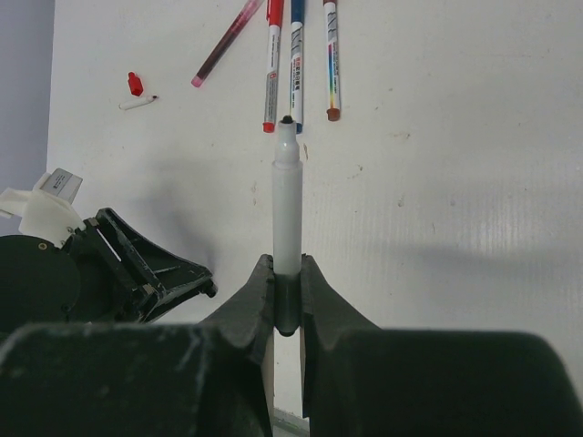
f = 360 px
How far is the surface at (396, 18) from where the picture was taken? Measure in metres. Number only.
0.267
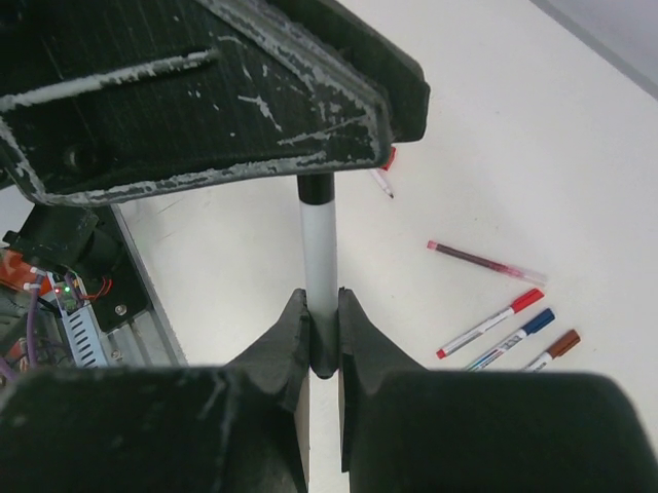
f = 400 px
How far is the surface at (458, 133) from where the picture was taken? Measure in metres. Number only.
0.552
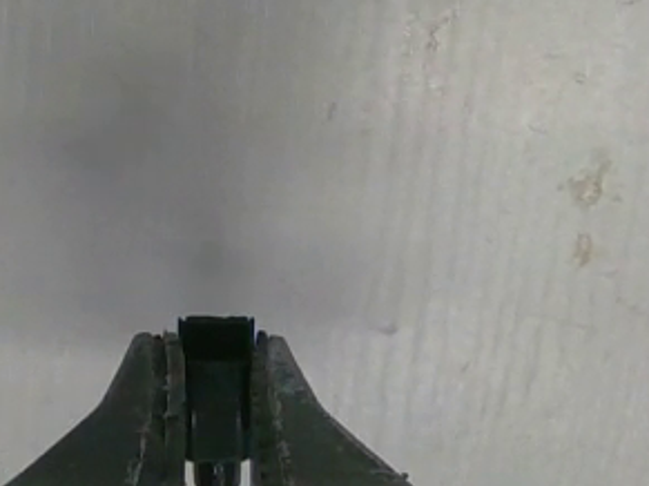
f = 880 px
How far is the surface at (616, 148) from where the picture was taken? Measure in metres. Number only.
0.173
